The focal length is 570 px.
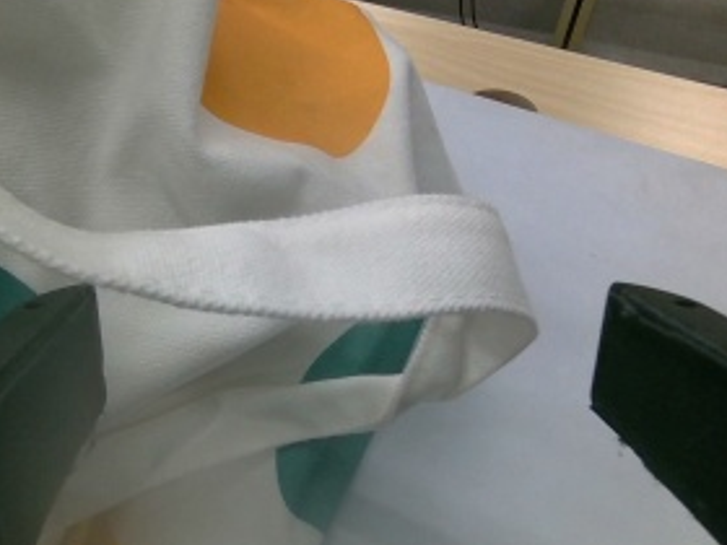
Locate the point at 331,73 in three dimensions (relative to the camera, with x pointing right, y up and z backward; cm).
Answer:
(-1.1, 6.6, -18.8)

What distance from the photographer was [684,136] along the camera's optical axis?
35.6 centimetres

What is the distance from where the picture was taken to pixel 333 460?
0.205 meters

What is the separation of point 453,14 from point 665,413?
1.387 metres

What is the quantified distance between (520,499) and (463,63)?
0.295 m

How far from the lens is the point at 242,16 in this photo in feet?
0.622

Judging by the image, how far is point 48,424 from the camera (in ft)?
0.229

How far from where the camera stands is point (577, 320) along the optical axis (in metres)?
0.254

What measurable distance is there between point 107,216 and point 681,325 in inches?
4.70

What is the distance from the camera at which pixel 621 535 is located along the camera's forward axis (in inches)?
8.01

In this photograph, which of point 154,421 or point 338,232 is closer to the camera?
point 338,232

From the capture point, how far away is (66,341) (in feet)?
0.244

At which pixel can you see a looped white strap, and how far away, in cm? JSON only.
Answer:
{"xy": [331, 273], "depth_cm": 7.9}

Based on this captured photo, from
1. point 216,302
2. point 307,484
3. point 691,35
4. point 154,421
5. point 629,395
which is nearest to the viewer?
point 216,302

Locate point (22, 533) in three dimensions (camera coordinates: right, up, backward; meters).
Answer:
(-0.042, -0.032, -0.064)

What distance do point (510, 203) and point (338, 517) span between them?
0.173 meters

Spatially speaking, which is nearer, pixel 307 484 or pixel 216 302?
pixel 216 302

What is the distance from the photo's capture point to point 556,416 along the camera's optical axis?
0.749 feet
